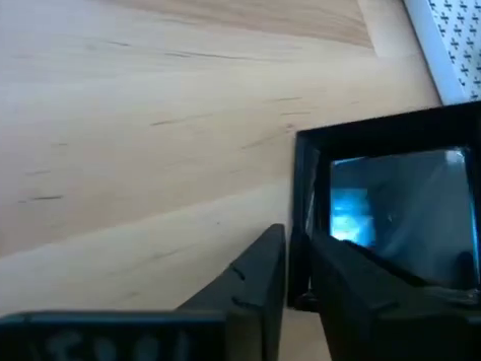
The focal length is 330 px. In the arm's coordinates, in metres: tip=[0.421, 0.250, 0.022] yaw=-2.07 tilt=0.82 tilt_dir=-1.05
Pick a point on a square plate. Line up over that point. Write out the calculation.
Square plate: pixel (406, 217)
Going straight down, the gripper lands at: (295, 242)
Gap right in the picture ≈ 0.022 m
Gap up in the picture ≈ 0.005 m
Picture right, in the arm's axes = (cos(yaw), sin(yaw)) = (cos(-2.07), sin(-2.07)) = (-0.479, -0.878)
Picture up, in the arm's axes = (-sin(yaw), cos(yaw)) = (0.878, -0.479)
Move = gap right × picture right + gap up × picture up = 0.022 × (-0.479, -0.878) + 0.005 × (0.878, -0.479) = (-0.006, -0.022) m
Goal = tip + move = (0.421, 0.250) + (-0.006, -0.022) = (0.415, 0.228) m
Distance to move = √((-0.006)² + (-0.022)²) = 0.023 m
Already lined up (within 0.02 m)? 0.023 ≥ 0.02, so no
